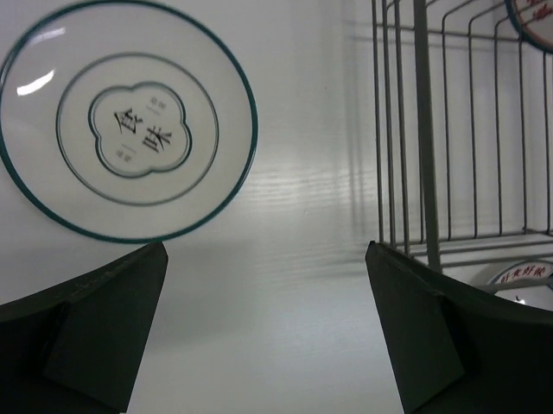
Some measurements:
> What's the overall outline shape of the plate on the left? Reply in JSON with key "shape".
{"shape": "round"}
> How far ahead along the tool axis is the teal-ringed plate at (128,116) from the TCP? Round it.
14 cm
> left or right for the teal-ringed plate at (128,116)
left
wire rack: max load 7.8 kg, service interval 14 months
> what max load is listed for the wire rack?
The wire rack's max load is listed as 7.8 kg.
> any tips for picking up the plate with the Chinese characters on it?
Grip it gently by the rim.
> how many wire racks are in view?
There is one wire rack.
